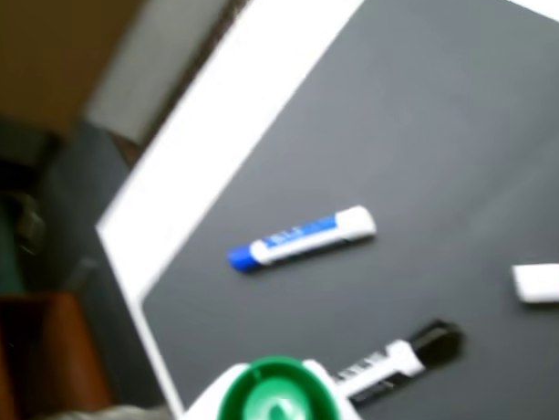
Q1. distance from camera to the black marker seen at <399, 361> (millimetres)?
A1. 188

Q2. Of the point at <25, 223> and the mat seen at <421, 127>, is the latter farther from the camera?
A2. No

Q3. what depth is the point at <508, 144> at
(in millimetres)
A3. 188

